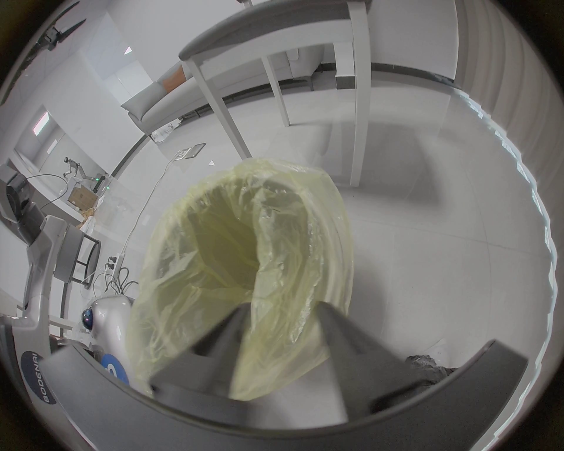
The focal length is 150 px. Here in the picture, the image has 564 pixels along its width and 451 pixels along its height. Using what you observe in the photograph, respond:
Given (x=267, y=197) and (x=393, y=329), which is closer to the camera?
(x=267, y=197)

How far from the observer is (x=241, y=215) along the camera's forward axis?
19.8 centimetres

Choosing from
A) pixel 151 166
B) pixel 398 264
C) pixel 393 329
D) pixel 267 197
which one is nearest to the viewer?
pixel 267 197

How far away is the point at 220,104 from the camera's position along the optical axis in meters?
0.30

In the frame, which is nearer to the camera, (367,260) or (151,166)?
(367,260)

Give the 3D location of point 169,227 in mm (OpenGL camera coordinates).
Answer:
(-157, -2, -184)

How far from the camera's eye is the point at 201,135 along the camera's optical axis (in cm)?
98.4

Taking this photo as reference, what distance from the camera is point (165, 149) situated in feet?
3.89

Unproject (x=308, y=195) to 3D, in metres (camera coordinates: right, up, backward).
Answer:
(0.028, 0.031, -0.153)

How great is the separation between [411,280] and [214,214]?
412 millimetres

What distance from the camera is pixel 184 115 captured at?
5.029 feet

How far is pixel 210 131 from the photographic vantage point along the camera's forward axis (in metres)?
0.95

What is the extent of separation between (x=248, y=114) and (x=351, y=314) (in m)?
1.21

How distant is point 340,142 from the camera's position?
0.52 meters

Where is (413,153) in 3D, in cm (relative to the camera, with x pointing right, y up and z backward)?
(47.6, 26.3, -40.8)

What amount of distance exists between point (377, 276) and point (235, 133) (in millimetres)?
512

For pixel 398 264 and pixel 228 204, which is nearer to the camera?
pixel 228 204

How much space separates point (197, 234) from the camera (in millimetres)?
201

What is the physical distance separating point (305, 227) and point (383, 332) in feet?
0.98

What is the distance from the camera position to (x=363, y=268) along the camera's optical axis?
1.019 ft

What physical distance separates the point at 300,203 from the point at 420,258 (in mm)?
344

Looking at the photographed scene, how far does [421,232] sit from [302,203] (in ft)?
1.19

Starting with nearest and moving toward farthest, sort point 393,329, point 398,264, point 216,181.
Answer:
1. point 216,181
2. point 393,329
3. point 398,264
